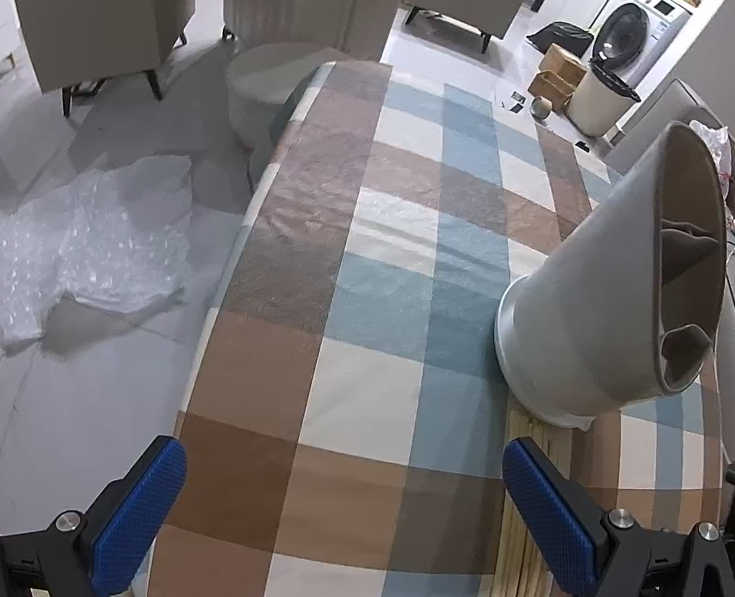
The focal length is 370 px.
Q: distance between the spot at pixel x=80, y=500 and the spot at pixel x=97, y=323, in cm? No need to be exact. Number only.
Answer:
29
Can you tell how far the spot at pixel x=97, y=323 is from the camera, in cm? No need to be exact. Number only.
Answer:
49
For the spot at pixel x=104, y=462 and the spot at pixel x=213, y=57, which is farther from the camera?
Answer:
spot at pixel x=213, y=57
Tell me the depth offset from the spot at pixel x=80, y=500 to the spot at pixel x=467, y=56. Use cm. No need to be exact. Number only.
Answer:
91
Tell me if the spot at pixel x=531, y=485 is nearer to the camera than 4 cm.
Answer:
No
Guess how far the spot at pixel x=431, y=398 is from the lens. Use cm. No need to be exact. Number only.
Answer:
21
